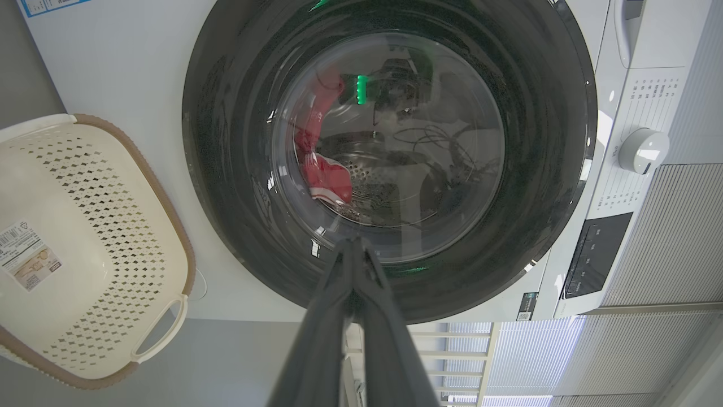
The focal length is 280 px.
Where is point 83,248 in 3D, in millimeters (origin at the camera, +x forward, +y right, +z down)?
(375, -394, 72)

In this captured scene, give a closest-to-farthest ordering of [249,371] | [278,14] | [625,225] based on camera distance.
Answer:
[278,14] < [625,225] < [249,371]

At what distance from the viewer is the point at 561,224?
297 millimetres

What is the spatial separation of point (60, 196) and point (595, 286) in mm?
767

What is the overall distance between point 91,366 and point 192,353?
365 mm

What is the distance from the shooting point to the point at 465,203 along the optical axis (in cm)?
34.7

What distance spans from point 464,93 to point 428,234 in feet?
0.598

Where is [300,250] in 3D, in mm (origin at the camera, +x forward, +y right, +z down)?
(380, -83, 73)

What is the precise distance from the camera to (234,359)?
753 millimetres

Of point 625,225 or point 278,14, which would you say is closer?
point 278,14

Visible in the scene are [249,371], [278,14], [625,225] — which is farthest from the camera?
[249,371]

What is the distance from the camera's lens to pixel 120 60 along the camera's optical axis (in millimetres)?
302

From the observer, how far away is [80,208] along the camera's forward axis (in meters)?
0.370

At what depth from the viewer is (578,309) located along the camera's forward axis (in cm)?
42.8

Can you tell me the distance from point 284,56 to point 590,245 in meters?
0.451

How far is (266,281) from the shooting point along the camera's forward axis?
38.2 centimetres

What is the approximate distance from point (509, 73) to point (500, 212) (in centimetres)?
15.2

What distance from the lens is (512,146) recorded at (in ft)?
0.972

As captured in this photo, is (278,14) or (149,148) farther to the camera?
(149,148)

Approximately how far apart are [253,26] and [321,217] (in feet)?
0.812

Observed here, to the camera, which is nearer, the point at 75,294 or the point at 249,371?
the point at 75,294

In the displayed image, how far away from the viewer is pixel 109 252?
0.401 m

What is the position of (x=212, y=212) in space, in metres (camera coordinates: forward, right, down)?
(0.340, -0.184, 0.019)
